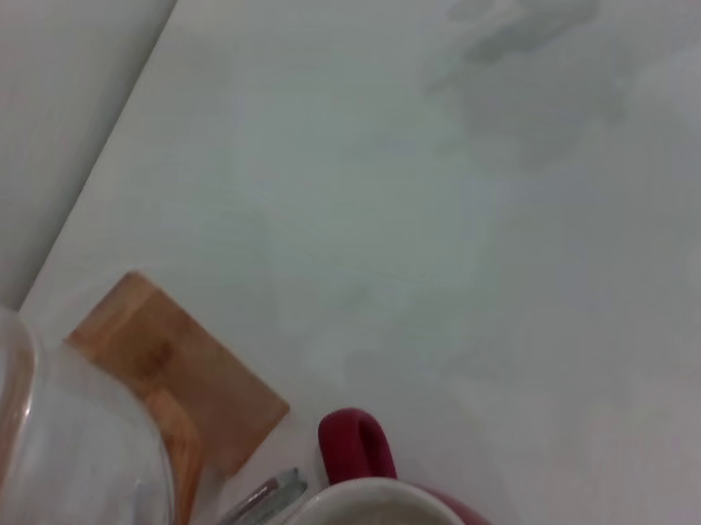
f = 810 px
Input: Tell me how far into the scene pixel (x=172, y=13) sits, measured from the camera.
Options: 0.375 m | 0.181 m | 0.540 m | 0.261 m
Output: 0.540 m
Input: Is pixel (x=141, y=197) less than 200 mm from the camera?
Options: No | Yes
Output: No
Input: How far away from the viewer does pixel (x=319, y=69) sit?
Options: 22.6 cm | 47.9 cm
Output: 47.9 cm
